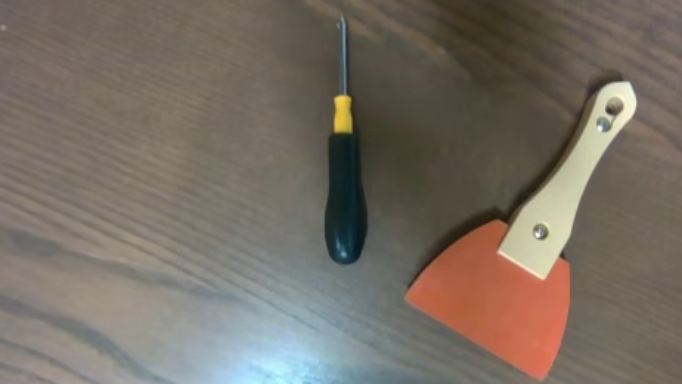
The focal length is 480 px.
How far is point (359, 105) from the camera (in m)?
0.29
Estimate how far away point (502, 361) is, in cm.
30.0
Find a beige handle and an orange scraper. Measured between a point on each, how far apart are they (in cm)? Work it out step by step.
Beige handle: at (541, 223), depth ≈ 28.5 cm
Orange scraper: at (492, 288), depth ≈ 28.5 cm
Offset across the image ≈ 4.8 cm
Depth offset = 28.5 - 28.5 = 0.0 cm
Total distance = √(offset across the image² + depth offset²) = √(4.8² + 0.0²) = 4.8 cm
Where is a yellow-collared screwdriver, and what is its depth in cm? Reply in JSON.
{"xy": [344, 217], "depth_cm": 27.7}
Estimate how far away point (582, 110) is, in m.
0.30
